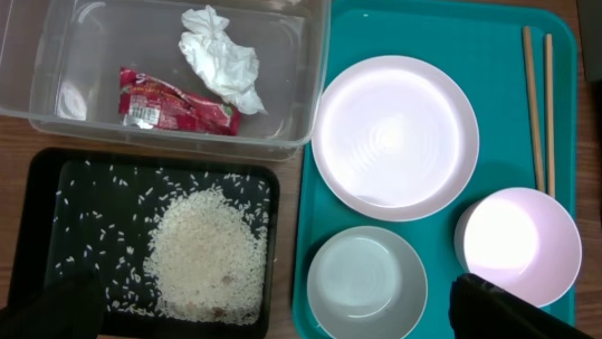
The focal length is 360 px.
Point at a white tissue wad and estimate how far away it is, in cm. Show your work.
Position in the image: (222, 62)
Edges: (183, 13), (265, 109)
Span in the image = sqrt((265 - 183)^2 + (109 - 13)^2) = 126 px
Physical span ≈ 13.6 cm
Depth = focal length * physical span / span in the image = 360 * 13.6 / 126 = 38.9 cm
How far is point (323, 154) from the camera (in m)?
0.409
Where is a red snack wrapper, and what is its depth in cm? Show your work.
Position in the image: (158, 106)
Edges: (120, 95), (239, 117)
Span in the image = sqrt((239 - 120)^2 + (117 - 95)^2) = 121 px
Physical span ≈ 13.0 cm
Depth = focal length * physical span / span in the image = 360 * 13.0 / 121 = 38.7 cm
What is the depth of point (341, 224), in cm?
41.0
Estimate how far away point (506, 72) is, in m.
0.429
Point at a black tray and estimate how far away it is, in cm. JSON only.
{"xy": [48, 243], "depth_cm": 40.9}
